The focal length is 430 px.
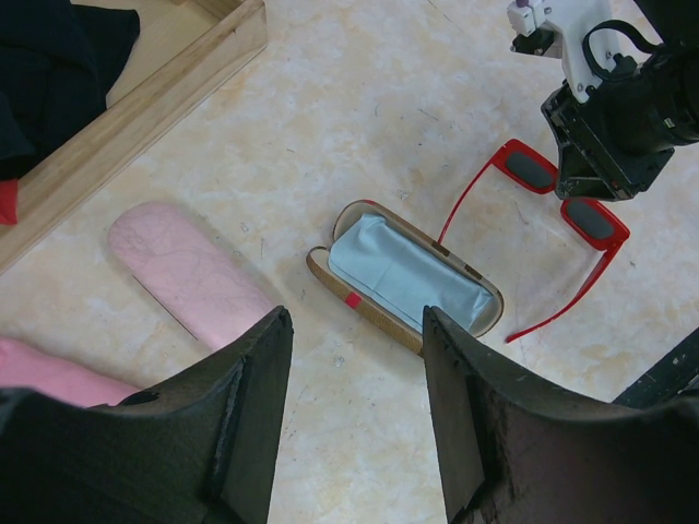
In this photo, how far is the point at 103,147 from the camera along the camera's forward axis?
0.347m

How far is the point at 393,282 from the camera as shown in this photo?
369 mm

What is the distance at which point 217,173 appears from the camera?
398 millimetres

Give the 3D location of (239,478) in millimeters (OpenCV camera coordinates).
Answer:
(-24, 44, 86)

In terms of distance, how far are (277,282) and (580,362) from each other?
0.287 meters

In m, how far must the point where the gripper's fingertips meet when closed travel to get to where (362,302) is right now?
0.176

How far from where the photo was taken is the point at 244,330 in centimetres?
32.5

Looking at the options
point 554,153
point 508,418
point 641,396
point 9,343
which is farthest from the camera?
point 554,153

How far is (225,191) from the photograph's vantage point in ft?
1.289

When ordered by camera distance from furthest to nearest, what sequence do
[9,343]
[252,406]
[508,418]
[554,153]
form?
[554,153]
[9,343]
[252,406]
[508,418]

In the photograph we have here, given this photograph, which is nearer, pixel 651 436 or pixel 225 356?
pixel 651 436

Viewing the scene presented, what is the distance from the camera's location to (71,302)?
0.345 m

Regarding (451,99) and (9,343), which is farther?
(451,99)

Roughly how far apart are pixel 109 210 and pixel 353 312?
0.233 m

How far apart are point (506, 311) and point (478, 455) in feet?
1.107

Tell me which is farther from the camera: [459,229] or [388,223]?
[459,229]

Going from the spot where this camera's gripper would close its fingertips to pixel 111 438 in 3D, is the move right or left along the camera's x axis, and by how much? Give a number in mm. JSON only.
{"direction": "left", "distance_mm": 28}

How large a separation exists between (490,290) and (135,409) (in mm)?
315

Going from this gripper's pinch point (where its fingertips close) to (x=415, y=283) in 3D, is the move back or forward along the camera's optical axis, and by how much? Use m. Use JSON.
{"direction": "forward", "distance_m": 0.216}

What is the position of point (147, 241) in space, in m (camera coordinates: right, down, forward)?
(-0.162, -0.016, 0.331)

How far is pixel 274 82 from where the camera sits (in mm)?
437

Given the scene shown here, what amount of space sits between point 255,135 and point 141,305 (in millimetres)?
189

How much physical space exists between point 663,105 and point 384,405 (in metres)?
0.291

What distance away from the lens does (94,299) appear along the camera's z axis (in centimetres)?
34.8

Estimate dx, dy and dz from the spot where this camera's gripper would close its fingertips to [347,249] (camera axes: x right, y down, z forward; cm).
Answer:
(-0.7, -3.1, 22.1)

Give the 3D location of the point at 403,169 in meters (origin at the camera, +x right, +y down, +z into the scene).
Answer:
(0.048, -0.093, 0.427)

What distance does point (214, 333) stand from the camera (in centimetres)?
32.1
